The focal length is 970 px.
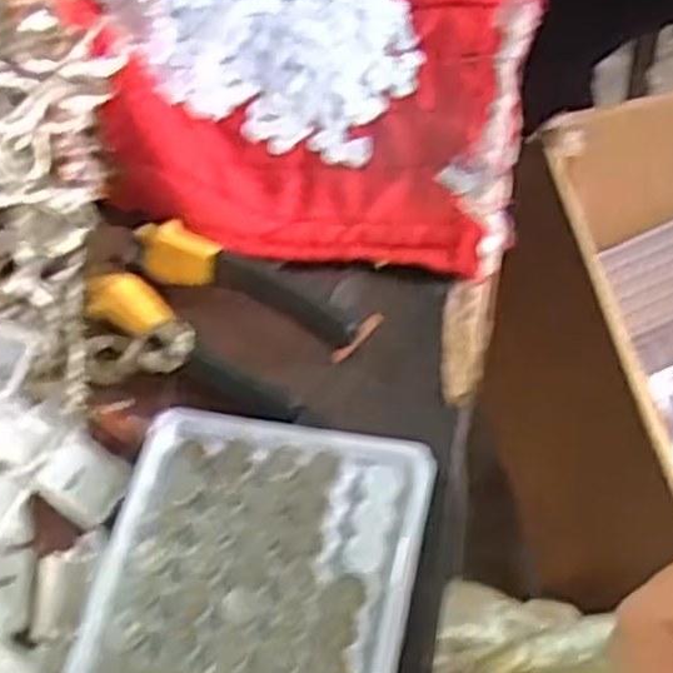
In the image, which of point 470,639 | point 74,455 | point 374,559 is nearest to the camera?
point 374,559

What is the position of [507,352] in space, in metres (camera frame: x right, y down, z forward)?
(0.118, 0.011, 0.658)

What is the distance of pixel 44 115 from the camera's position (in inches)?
14.59

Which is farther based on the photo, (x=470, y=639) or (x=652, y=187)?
(x=652, y=187)

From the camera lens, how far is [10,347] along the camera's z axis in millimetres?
354

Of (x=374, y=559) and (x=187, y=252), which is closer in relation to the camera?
(x=374, y=559)

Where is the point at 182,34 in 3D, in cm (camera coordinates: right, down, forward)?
(-6.6, -13.2, 43.3)

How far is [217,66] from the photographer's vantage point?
0.425 meters

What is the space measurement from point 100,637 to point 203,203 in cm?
16.1

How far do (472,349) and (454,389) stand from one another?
1.7 cm

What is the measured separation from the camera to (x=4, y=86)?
1.190 feet

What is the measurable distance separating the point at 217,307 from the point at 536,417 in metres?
0.348

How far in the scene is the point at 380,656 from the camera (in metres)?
0.296

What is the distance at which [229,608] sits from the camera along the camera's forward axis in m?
0.307

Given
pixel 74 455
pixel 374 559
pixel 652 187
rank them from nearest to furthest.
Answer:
pixel 374 559 → pixel 74 455 → pixel 652 187

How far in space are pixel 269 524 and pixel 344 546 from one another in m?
0.025

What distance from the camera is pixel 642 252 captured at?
2.531 feet

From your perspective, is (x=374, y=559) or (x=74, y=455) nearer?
(x=374, y=559)

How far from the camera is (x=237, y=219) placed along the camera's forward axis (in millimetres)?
381

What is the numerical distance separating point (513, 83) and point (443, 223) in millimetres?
75

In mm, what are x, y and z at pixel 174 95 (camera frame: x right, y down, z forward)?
(-67, -102, 421)

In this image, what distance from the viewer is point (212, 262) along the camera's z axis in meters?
0.371

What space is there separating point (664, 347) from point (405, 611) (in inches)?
19.92
